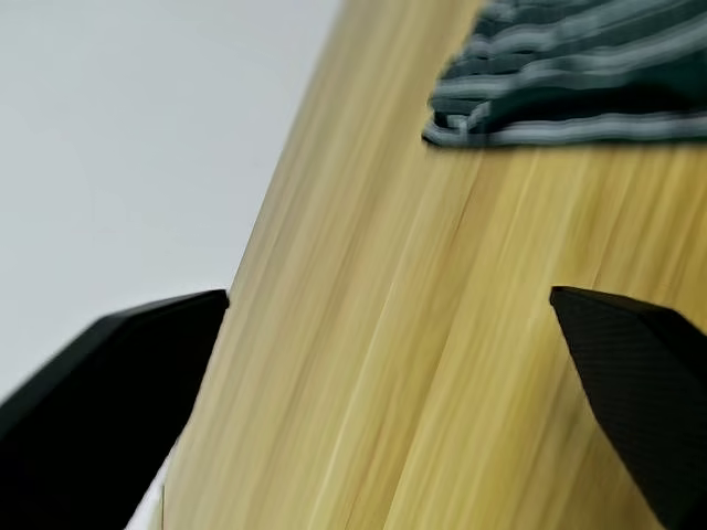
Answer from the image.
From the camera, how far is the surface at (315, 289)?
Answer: Looks like 36.0 centimeters.
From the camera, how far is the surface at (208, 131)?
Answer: Looks like 61.5 centimeters.
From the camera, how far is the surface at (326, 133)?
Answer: Looks like 49.2 centimeters.
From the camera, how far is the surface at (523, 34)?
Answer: Looks like 23.7 centimeters.
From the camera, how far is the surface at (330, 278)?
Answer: Looks like 34.0 centimeters.
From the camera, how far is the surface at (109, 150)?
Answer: Looks like 55.0 centimeters.
